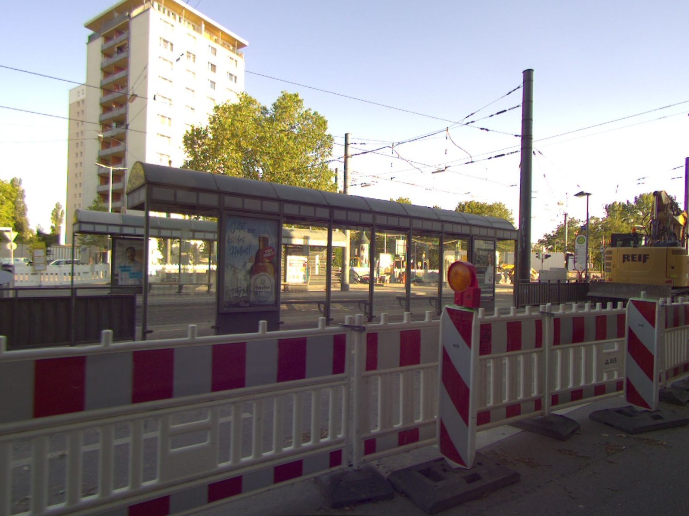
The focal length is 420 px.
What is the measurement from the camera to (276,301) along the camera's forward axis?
861 centimetres

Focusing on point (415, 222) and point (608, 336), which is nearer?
point (608, 336)

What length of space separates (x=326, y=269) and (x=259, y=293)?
5.69 ft

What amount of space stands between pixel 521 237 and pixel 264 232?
34.4ft

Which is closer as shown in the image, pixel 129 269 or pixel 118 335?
pixel 118 335

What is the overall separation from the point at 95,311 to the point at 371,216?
6.23 metres

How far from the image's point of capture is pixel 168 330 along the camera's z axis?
806 centimetres

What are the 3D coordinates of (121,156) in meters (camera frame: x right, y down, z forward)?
(-35.65, -15.53, 66.34)

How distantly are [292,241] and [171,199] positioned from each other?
12147 mm

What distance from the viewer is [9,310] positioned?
591 centimetres

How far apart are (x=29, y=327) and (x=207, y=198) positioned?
3.41 m

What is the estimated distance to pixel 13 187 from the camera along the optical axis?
36083mm

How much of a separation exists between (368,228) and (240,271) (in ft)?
11.5

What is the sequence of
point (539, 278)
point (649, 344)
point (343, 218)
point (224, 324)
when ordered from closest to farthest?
point (649, 344) → point (224, 324) → point (343, 218) → point (539, 278)

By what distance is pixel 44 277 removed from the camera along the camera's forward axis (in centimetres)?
1976

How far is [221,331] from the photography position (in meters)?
7.96

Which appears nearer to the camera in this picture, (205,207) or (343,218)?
(205,207)

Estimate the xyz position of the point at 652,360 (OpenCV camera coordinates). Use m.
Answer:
(3.49, 1.12, 4.95)

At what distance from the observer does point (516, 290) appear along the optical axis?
14.7 meters

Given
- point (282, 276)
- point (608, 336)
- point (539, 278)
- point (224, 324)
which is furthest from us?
point (282, 276)

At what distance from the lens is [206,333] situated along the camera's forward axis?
25.6 feet

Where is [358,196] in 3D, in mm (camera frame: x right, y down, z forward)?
(350, -1496, 10689)

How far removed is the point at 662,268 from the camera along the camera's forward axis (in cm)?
1572
